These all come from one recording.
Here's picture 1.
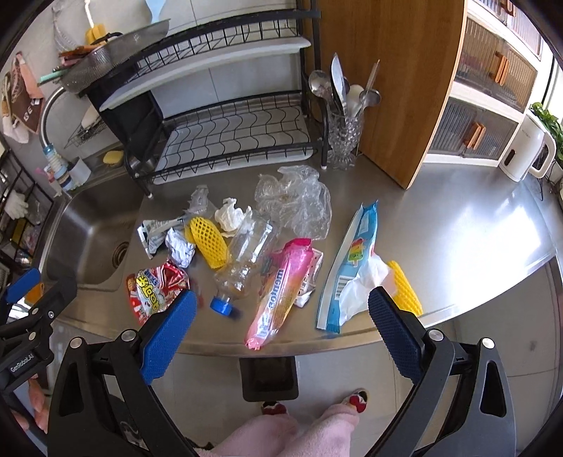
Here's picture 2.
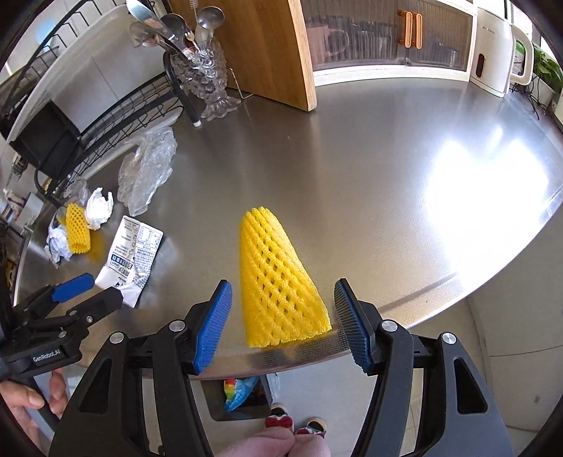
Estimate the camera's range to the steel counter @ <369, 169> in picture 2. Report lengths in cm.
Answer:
18.9 cm
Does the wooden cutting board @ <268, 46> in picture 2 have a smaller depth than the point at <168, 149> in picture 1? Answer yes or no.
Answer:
yes
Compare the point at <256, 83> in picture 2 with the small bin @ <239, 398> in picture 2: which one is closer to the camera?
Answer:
the point at <256, 83> in picture 2
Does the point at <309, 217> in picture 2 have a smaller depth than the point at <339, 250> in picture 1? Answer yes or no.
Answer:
yes
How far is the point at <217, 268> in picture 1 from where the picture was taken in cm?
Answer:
32.4 cm
